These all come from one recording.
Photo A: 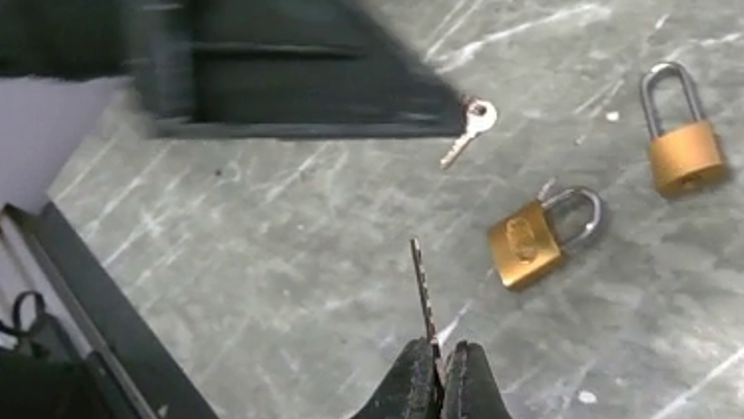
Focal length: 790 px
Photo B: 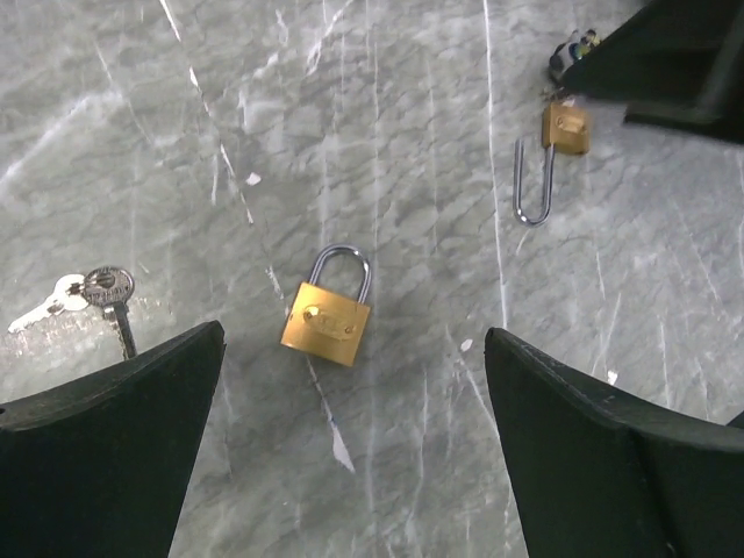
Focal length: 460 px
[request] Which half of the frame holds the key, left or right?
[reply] left
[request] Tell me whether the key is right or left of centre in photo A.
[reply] right
